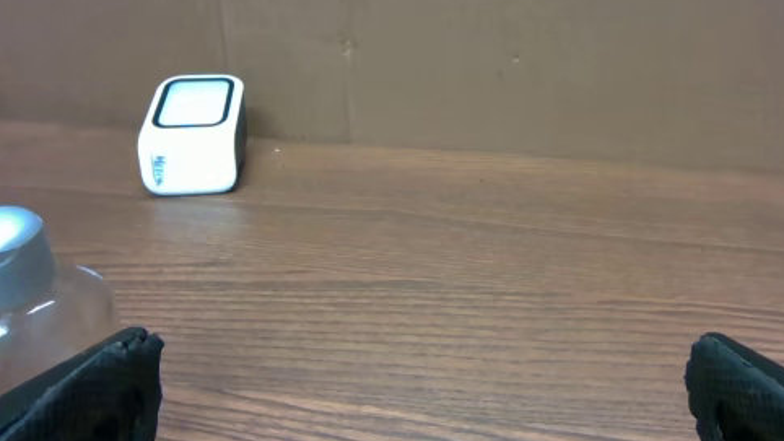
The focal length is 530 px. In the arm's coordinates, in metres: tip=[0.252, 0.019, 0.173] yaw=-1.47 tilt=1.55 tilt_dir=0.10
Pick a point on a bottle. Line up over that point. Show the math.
Bottle: pixel (30, 306)
Going straight down, the gripper lands: below the image
Offset right in the image ≈ -0.137 m
Offset up in the image ≈ 0.068 m
Image right, in the arm's axes = (cos(yaw), sin(yaw)) = (cos(-1.47), sin(-1.47)) = (0.101, -0.995)
Image up, in the arm's axes = (-sin(yaw), cos(yaw)) = (0.995, 0.101)
Move = offset right × image right + offset up × image up = -0.137 × (0.101, -0.995) + 0.068 × (0.995, 0.101) = (0.054, 0.143) m
Target = tip + move = (0.252, 0.019) + (0.054, 0.143) = (0.306, 0.162) m
Distance to move = √(0.054² + 0.143²) = 0.153 m
Lined up before moving (within 0.02 m)? 0.153 ≥ 0.02, so no
